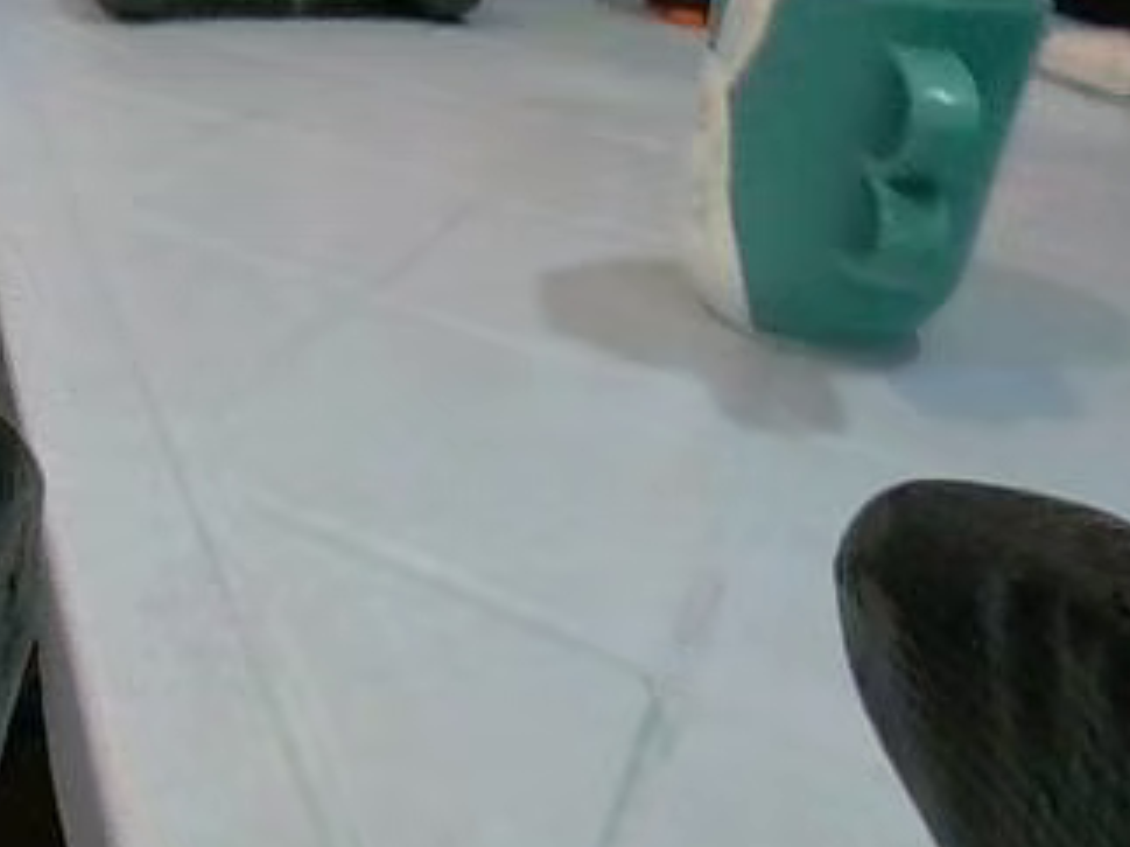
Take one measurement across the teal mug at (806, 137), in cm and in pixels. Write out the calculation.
Actual size ≈ 7.1 cm
Opposite edges: (706, 117), (990, 176)
Size in the image = √((990 − 706)² + (176 − 117)²) = 290 px
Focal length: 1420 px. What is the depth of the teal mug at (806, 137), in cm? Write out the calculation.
Distance from the camera = focal length × actual size / size in the image = 1420 × 7.1 / 290 = 34.8 cm
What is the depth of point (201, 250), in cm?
40.9
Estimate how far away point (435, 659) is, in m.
0.248
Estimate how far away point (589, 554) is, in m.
0.283
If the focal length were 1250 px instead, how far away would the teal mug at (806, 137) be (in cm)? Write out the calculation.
Distance from the camera = focal length × actual size / size in the image = 1250 × 7.1 / 290 = 30.6 cm
